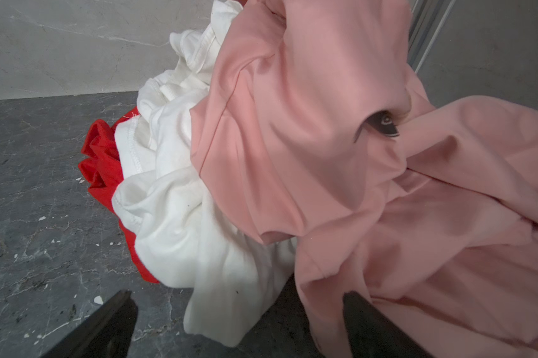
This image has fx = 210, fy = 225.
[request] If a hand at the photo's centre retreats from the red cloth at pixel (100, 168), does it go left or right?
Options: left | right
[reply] right
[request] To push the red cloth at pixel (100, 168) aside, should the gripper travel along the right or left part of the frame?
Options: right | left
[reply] left
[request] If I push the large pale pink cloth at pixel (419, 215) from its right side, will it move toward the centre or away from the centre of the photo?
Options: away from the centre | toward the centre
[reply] toward the centre
